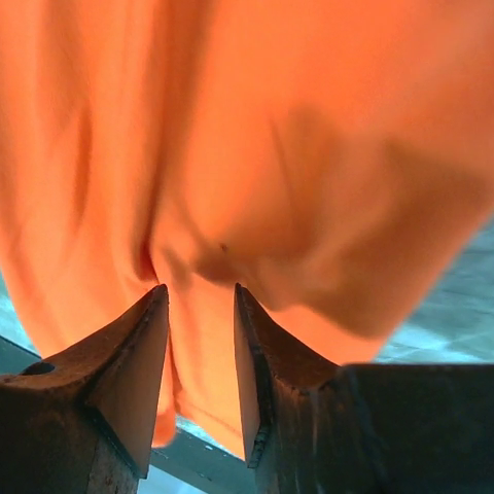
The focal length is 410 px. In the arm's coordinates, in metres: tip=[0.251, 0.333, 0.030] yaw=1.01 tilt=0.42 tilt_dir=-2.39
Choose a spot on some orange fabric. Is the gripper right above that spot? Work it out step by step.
Orange fabric: at (307, 151)
Spot straight below the gripper: (210, 275)
Offset right in the image ≈ 0.027 m
Offset up in the image ≈ 0.058 m
Image right, in the arm's axes = (cos(yaw), sin(yaw)) = (cos(1.01), sin(1.01)) = (0.532, 0.847)
Image up, in the arm's axes = (-sin(yaw), cos(yaw)) = (-0.847, 0.532)
Move = offset right · image right + offset up · image up = 0.027 · (0.532, 0.847) + 0.058 · (-0.847, 0.532) = (-0.035, 0.054) m
Target = tip + move = (0.251, 0.333) + (-0.035, 0.054) = (0.216, 0.387) m
Distance to move = √((-0.035)² + 0.054²) = 0.064 m
Lined up (within 0.02 m)? 0.064 ≥ 0.02, so no
